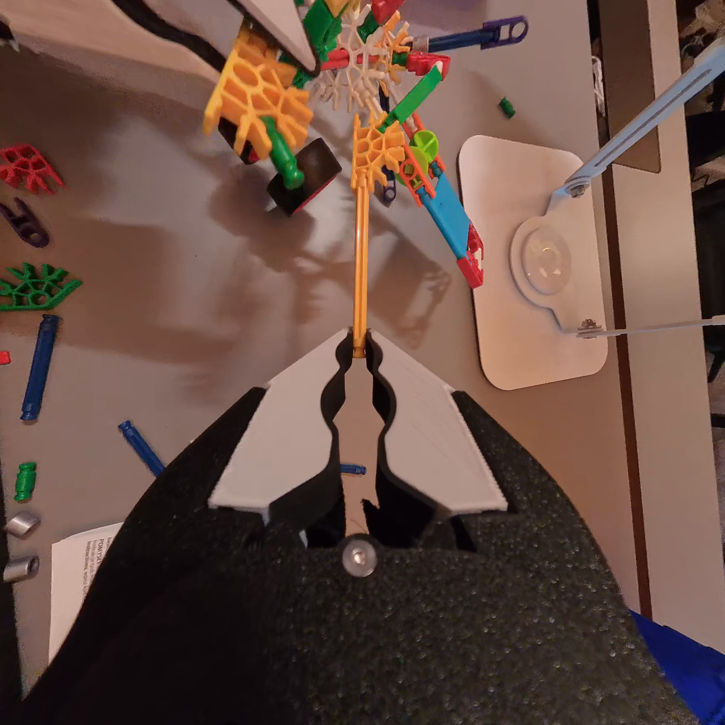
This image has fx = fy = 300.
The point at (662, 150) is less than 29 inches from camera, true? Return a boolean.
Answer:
true
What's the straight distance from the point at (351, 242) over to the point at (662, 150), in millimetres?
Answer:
440 millimetres
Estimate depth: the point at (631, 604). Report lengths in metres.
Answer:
0.327 metres
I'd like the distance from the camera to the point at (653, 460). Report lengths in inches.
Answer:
13.7 inches
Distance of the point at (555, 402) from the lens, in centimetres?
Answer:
29.7 centimetres
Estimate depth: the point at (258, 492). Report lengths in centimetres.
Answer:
6.5 centimetres
